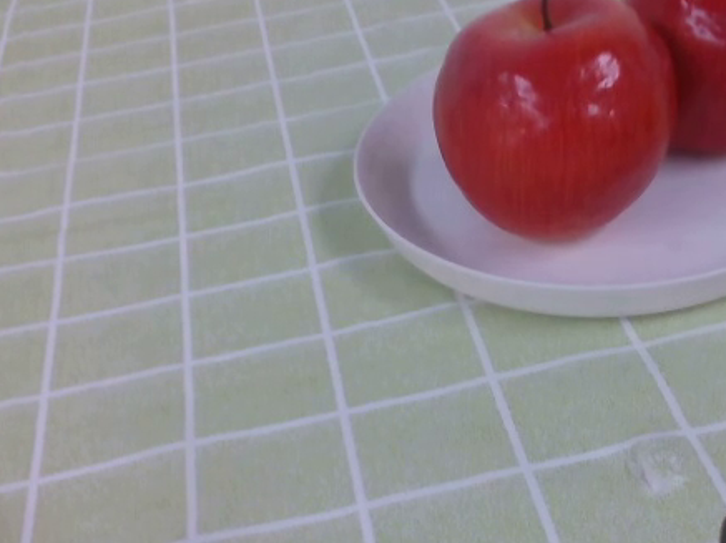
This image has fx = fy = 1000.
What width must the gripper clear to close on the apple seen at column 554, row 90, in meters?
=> 0.079 meters
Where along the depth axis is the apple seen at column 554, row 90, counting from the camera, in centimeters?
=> 30.2 centimeters
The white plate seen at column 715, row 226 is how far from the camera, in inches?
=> 13.9 inches
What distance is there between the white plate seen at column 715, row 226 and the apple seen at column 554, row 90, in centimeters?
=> 8.8 centimeters
